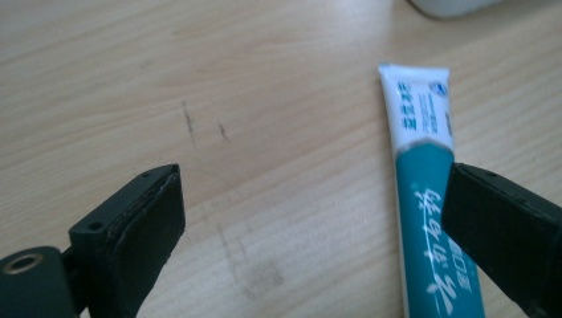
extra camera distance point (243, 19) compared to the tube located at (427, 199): 11.2 cm
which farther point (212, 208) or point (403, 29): point (403, 29)
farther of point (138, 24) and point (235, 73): point (138, 24)
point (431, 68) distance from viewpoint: 20.0 cm
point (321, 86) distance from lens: 20.8 cm
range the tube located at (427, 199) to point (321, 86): 10.8 cm
